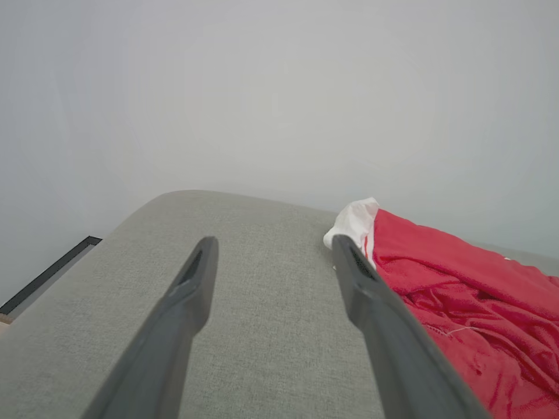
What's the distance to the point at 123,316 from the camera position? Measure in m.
0.24 m.
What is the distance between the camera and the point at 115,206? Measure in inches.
I'd say 27 in.
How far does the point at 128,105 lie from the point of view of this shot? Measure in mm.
Maybe 541 mm.
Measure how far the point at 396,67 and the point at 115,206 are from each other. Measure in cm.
Approximately 67 cm.
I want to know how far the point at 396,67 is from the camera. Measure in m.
Estimated at 0.49 m.
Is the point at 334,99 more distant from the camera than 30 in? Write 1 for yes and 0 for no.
0
